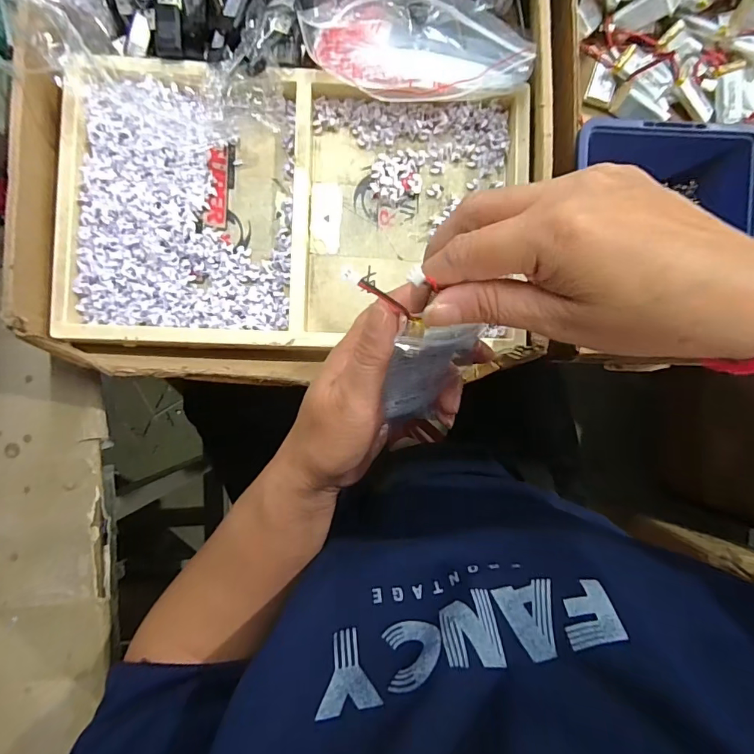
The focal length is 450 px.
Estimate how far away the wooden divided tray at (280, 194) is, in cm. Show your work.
Edges: (59, 148), (530, 171)
True span ≈ 33.7 cm
Span in pixels = √((530 - 59)² + (171 - 148)²) = 472 px
Distance = focal length · true span / span in pixels = 450 · 33.7 / 472 = 32.1 cm
